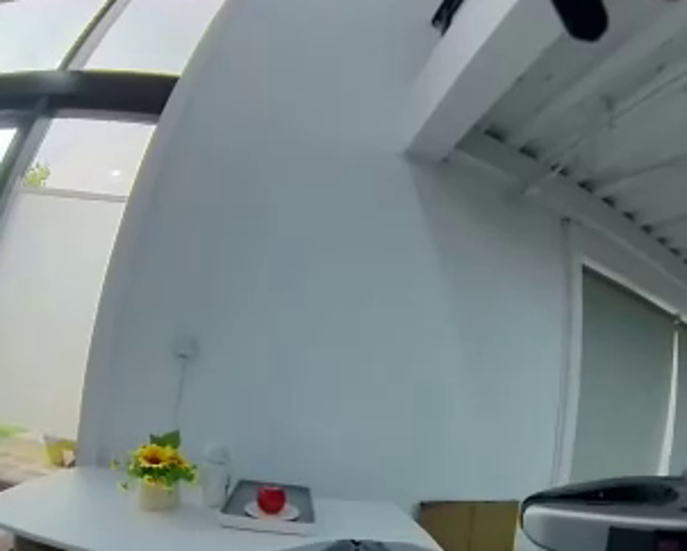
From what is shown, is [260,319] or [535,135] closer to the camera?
[260,319]

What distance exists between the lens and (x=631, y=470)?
71.37 inches

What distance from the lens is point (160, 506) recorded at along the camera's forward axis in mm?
692

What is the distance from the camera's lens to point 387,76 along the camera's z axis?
6.343 feet

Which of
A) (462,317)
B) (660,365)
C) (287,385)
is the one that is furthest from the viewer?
(660,365)

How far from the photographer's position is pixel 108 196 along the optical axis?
65.70 inches

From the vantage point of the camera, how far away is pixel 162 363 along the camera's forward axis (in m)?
1.193

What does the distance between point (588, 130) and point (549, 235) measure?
0.626 m

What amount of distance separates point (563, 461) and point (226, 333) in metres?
1.828

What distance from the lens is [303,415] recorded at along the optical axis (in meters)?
1.254

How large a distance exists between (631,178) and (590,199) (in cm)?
28.7

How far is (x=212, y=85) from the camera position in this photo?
1.640m

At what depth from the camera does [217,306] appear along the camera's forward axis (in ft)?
4.313

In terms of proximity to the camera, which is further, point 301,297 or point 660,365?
point 660,365

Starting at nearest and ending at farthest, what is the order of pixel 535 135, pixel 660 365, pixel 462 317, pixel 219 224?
pixel 219 224
pixel 462 317
pixel 535 135
pixel 660 365

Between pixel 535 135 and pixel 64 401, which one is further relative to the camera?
pixel 535 135

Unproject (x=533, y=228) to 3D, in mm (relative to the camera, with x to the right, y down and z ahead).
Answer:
(1087, -313, 1899)

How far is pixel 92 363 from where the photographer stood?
3.632 feet

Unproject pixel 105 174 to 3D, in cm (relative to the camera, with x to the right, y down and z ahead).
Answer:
(-127.8, -61.9, 172.4)

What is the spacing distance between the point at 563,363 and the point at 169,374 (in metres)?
1.975

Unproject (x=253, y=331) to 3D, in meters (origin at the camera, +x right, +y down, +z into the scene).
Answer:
(-0.354, 0.209, 1.315)

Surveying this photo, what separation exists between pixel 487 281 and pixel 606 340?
3.996 feet

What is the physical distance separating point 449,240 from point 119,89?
2010 mm
